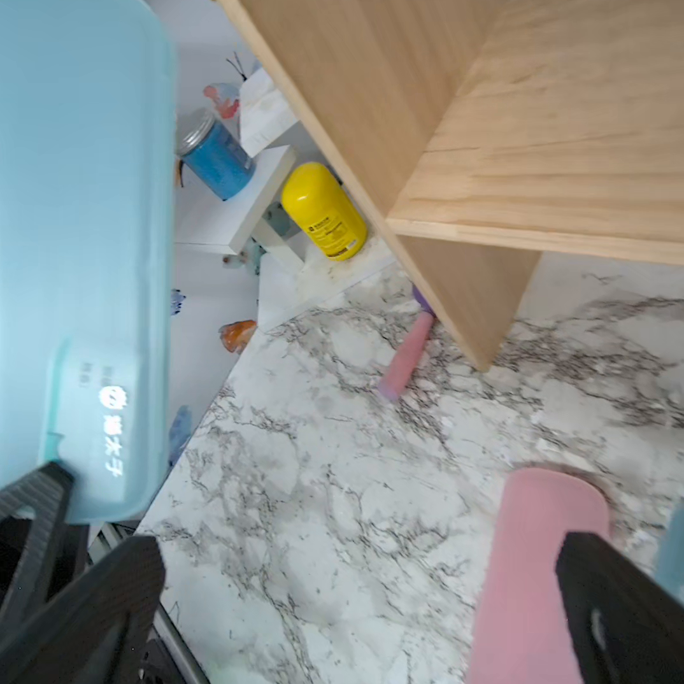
The sideways and vertical offset from the gripper's axis to the end teal case located at (78, 55) is 4.6 in left and 3.9 in up.
Compared with the fingertips, the pink case located at (524, 663) sits off to the side by 4.6 in right.
In this camera frame, the fingers aim at the pink case located at (524, 663) once they move down.
